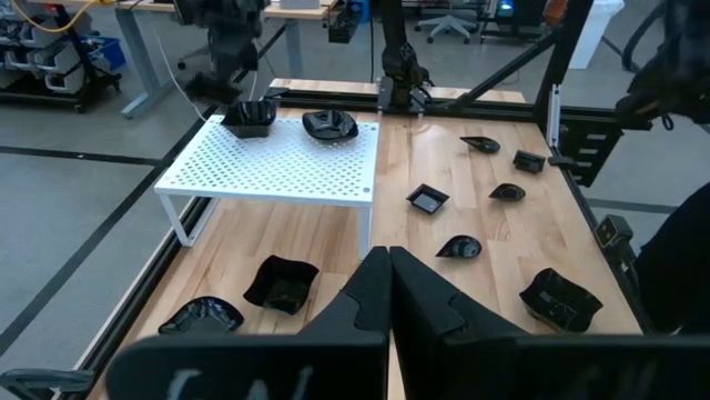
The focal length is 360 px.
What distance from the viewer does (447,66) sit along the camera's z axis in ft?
10.638

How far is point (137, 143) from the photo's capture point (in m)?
2.353

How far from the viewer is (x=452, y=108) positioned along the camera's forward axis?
95.2 cm

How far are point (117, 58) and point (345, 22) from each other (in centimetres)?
209.7

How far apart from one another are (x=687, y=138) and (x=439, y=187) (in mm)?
2870

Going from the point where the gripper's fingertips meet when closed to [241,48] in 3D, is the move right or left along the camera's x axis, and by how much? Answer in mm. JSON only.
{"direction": "left", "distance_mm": 164}

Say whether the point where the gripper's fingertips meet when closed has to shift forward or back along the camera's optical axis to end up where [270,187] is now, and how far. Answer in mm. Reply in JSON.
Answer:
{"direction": "forward", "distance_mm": 417}

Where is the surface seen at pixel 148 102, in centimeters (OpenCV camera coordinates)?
(-156.3, -74.8, 265.2)

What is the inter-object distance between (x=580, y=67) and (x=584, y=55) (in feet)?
0.364

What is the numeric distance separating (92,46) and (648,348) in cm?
362.9

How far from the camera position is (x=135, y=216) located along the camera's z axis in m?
1.854

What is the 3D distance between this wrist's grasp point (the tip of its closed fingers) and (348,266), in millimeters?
488

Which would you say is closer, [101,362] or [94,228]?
[101,362]

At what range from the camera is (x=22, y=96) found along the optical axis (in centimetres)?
260.7

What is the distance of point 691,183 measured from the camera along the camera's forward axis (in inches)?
85.01

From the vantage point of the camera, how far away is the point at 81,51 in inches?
101.97

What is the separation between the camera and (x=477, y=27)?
12.948ft

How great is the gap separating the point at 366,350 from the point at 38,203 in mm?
2542

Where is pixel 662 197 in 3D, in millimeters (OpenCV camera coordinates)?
(1765, -36, 2057)

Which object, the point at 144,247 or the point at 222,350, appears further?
the point at 144,247

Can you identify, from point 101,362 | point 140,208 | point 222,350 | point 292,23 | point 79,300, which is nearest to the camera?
point 222,350

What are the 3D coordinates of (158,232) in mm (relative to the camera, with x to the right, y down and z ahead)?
(-990, 145, 1768)

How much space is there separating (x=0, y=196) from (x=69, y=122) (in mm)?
813

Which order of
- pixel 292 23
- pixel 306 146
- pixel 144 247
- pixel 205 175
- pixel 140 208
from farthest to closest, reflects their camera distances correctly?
pixel 292 23 > pixel 140 208 > pixel 144 247 > pixel 306 146 > pixel 205 175

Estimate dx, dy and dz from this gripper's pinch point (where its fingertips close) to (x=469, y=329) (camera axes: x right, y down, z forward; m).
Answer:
(0.009, 0.002, -0.049)

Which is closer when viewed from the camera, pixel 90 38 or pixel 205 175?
pixel 205 175

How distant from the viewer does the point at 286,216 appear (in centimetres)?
67.6
